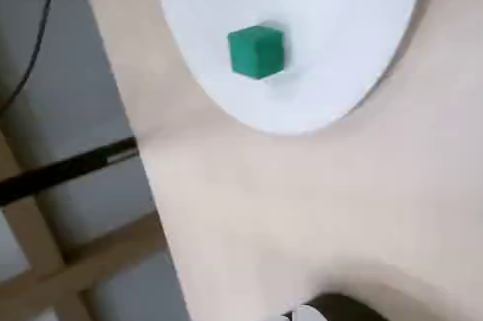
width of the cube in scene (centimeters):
2.5
